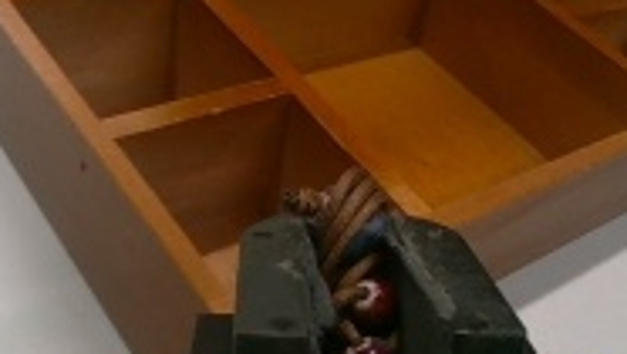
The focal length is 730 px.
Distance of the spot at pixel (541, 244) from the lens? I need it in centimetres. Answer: Around 25.0cm.
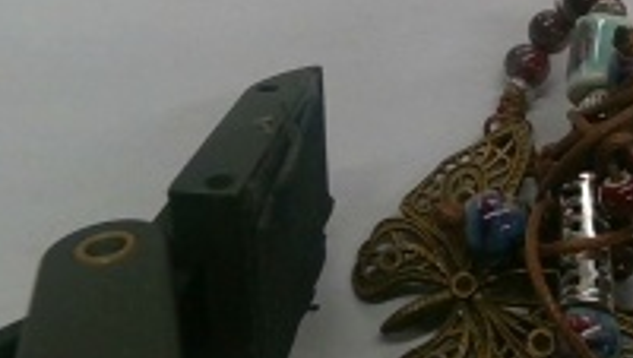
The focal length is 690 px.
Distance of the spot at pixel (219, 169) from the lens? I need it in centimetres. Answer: Around 7.1cm.
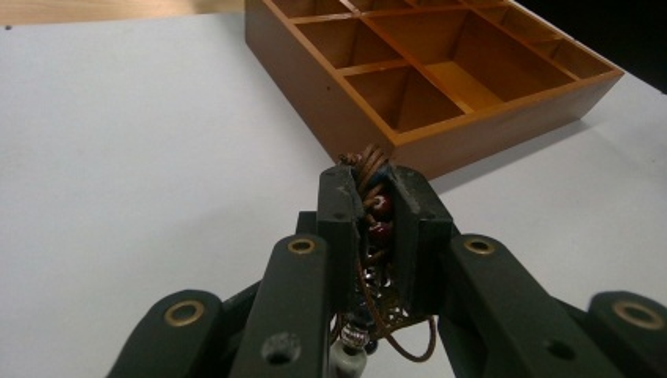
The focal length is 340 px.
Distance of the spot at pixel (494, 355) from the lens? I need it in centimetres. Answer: Around 5.3cm.
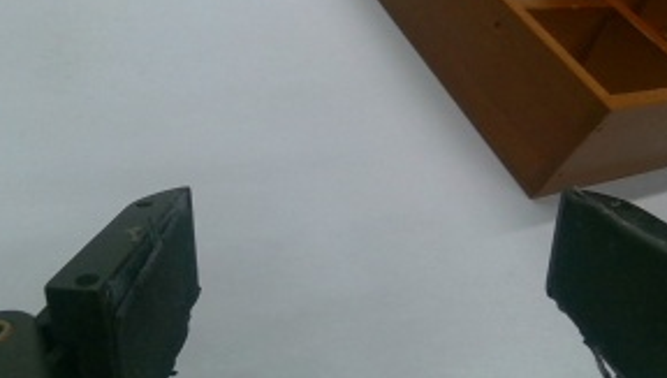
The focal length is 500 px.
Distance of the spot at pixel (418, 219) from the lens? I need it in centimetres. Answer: Around 19.0cm.
